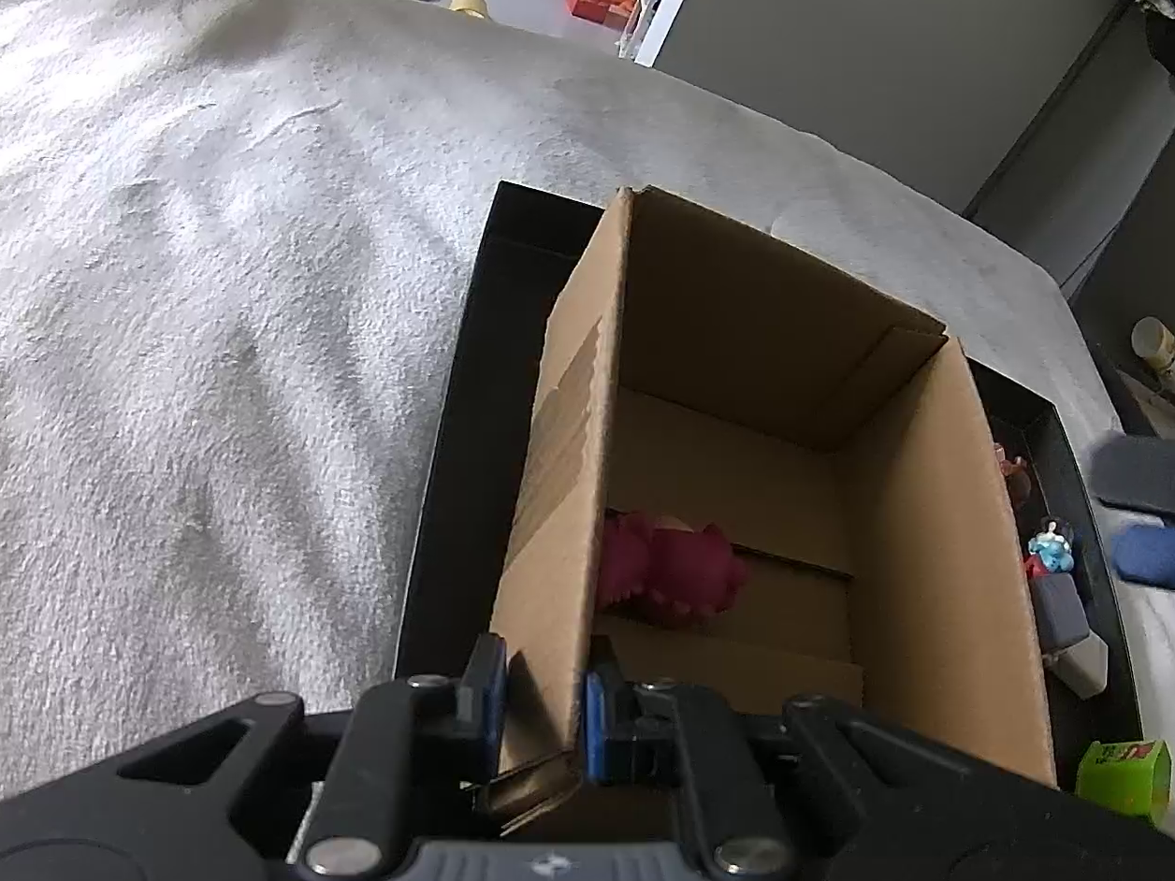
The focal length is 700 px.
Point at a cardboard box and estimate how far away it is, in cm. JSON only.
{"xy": [726, 378], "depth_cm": 28.5}
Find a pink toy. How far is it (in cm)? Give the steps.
Position in the image: (679, 577)
Edge pixels: (663, 625), (680, 521)
Apparent span = √((680 − 663)² + (625 − 521)²) = 105 px
Actual span ≈ 3.6 cm
Distance from the camera = focal length × actual span / apparent span = 700 × 3.6 / 105 = 24.0 cm
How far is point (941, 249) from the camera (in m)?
0.58
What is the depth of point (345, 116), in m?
0.42
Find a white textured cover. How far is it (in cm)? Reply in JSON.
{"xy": [144, 243], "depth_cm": 30.0}
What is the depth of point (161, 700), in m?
0.20
